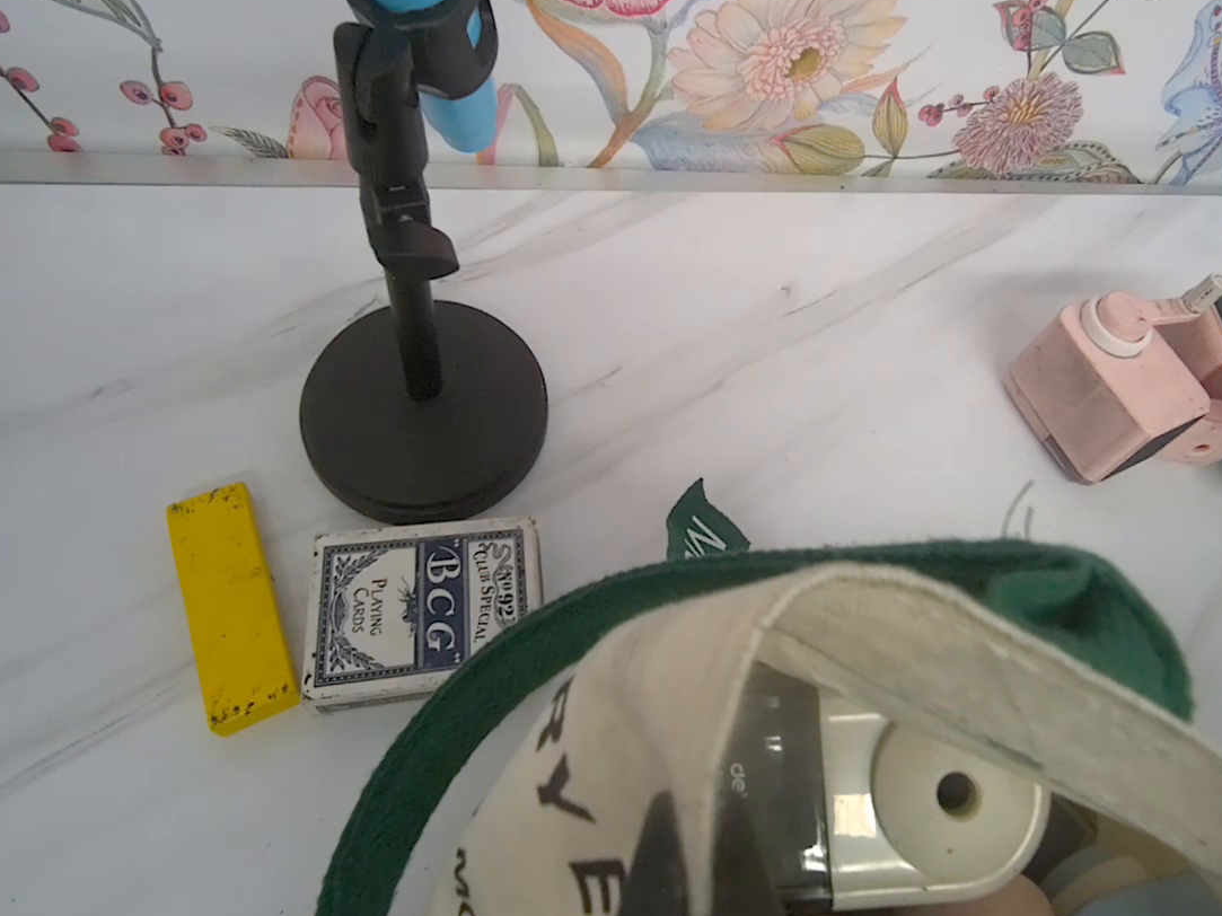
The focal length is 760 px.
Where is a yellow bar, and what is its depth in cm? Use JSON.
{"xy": [243, 662], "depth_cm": 29.0}
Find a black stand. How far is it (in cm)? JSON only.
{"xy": [423, 399], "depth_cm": 34.9}
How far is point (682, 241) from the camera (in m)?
0.449
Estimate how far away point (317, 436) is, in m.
0.336
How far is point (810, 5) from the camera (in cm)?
42.2
